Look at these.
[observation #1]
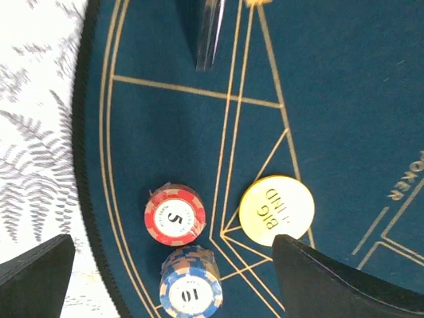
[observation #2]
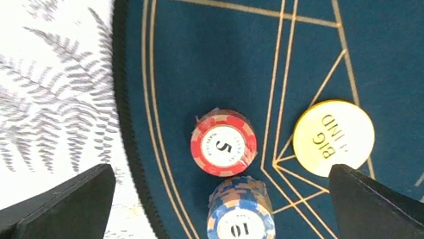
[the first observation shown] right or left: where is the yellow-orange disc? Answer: right
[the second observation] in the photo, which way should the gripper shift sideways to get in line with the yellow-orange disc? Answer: right
